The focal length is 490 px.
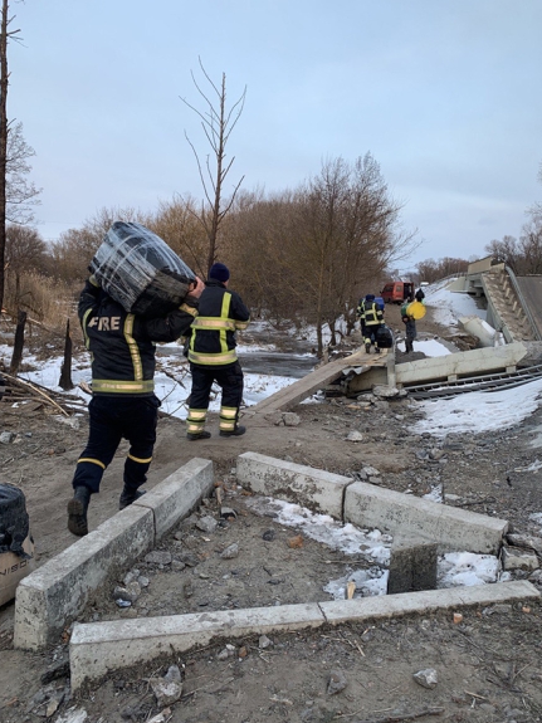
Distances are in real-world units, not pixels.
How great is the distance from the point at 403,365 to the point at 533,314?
13.2 metres

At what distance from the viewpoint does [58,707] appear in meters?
1.97

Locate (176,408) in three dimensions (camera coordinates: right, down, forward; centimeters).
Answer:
(-152, 75, 799)

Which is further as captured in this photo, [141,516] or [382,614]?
[141,516]

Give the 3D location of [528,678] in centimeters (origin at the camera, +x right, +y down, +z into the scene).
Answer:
(100, 122, 192)

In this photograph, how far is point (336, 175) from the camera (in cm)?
1664

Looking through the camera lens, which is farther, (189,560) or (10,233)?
(10,233)

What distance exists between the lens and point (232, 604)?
8.70 ft

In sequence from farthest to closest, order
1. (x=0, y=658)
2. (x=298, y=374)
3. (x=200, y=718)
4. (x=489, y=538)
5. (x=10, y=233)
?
(x=10, y=233)
(x=298, y=374)
(x=489, y=538)
(x=0, y=658)
(x=200, y=718)

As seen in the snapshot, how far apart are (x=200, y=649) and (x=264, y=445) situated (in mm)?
3099

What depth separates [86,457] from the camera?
3.27m

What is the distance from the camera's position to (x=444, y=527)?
3.16 meters

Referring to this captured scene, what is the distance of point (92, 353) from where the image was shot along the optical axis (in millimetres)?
3316

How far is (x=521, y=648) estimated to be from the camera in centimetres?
210

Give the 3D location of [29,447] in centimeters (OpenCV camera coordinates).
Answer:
(-280, 99, 572)

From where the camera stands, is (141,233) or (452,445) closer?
(141,233)

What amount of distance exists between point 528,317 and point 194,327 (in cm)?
1802

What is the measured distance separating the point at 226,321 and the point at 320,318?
12.1 meters

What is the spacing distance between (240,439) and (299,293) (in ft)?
47.9

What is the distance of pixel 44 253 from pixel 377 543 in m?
42.3

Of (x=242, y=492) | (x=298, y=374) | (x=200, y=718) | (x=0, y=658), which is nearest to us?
(x=200, y=718)

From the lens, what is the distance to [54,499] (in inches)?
166

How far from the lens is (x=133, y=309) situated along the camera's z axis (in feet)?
10.2
